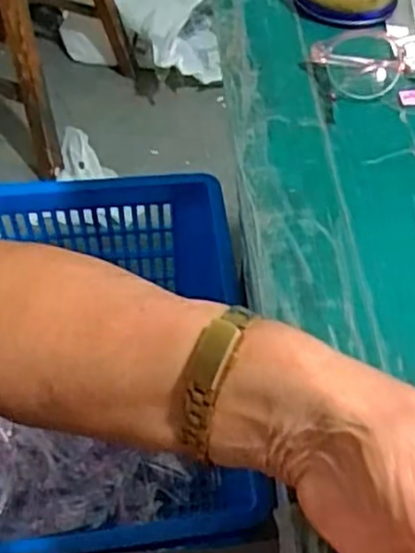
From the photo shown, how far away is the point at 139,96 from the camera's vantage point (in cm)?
157.3

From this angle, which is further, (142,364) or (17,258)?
(17,258)

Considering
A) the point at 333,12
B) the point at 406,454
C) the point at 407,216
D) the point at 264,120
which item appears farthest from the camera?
the point at 333,12

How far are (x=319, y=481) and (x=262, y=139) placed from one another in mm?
216

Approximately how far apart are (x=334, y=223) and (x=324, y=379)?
146mm

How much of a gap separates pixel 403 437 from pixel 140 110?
1439 millimetres

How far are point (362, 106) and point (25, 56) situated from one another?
977mm

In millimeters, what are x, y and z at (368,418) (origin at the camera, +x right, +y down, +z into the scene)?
(51, 45, 221)

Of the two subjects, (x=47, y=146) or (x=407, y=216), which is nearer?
(x=407, y=216)

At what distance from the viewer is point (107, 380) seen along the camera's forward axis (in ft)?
0.951

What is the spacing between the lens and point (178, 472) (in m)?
1.021

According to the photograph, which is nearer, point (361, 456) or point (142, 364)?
point (361, 456)

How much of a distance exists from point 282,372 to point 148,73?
4.733 ft

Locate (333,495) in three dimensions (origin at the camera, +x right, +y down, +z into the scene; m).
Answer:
(0.042, 0.073, 0.238)

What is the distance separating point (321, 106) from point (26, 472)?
770 mm

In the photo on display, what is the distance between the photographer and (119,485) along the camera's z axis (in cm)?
100.8

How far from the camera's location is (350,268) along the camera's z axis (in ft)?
1.155

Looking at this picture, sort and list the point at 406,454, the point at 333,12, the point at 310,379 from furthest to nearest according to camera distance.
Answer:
the point at 333,12 > the point at 310,379 > the point at 406,454

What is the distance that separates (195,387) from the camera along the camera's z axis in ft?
0.865

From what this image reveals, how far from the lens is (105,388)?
0.290m

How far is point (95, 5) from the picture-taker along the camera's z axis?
150.6 centimetres

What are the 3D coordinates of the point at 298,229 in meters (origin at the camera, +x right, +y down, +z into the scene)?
(0.048, -0.025, 0.362)

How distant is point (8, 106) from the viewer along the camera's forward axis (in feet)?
4.751
